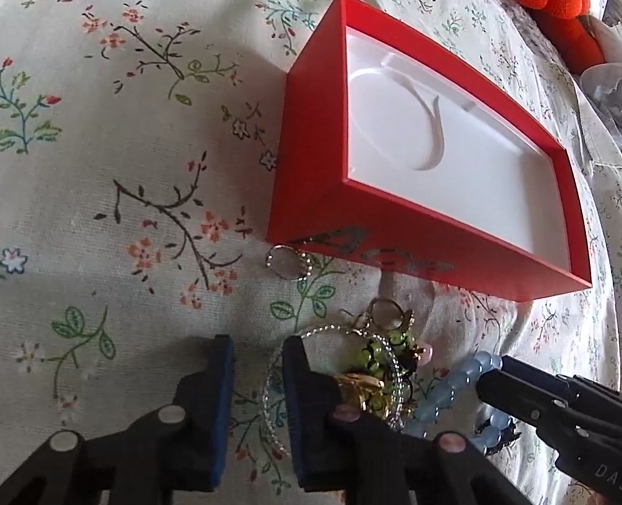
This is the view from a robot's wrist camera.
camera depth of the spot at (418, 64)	0.142 metres
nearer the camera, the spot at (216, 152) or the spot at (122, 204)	the spot at (122, 204)
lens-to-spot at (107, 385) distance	0.090 metres
